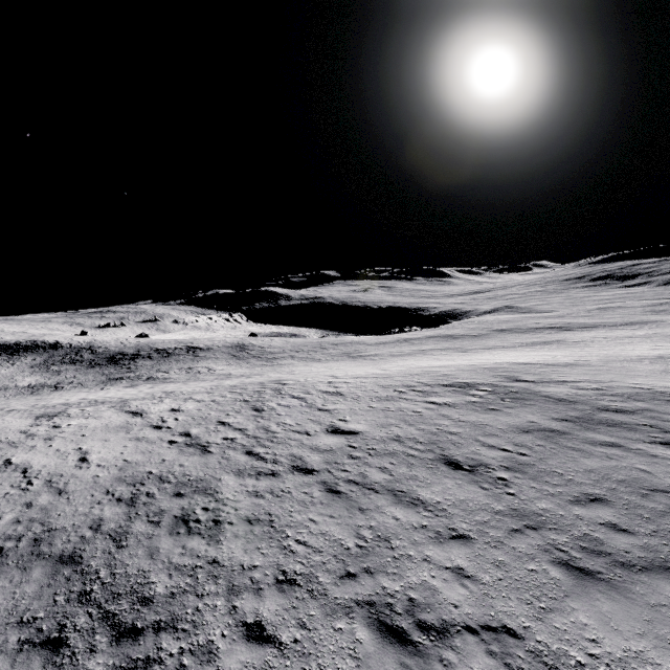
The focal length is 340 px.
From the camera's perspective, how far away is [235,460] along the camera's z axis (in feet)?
39.1

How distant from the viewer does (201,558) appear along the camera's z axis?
7.69 meters

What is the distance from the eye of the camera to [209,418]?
53.5 ft

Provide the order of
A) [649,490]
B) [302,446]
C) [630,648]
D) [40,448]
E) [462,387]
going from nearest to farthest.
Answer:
[630,648] < [649,490] < [302,446] < [40,448] < [462,387]

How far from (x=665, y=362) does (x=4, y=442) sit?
121 feet

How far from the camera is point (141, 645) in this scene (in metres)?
5.87

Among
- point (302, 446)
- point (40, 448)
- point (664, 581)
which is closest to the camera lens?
point (664, 581)

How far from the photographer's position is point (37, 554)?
315 inches

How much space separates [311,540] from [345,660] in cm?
271

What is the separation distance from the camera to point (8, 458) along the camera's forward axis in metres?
13.0

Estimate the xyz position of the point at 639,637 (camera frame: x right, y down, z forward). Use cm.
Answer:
(503, 500, 554)

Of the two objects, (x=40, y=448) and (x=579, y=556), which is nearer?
(x=579, y=556)

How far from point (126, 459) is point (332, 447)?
25.1 ft

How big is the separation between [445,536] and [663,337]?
44668 millimetres

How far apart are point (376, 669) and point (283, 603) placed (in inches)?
80.4

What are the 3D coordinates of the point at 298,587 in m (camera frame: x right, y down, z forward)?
(-0.74, 5.15, 6.83)

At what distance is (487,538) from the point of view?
7.81 meters

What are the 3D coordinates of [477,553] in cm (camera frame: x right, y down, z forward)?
(316, 483, 741)

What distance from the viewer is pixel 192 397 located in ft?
69.5

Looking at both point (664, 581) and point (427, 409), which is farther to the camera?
point (427, 409)

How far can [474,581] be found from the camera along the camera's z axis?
22.1 ft

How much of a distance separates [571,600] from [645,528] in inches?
128

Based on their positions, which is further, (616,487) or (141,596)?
(616,487)
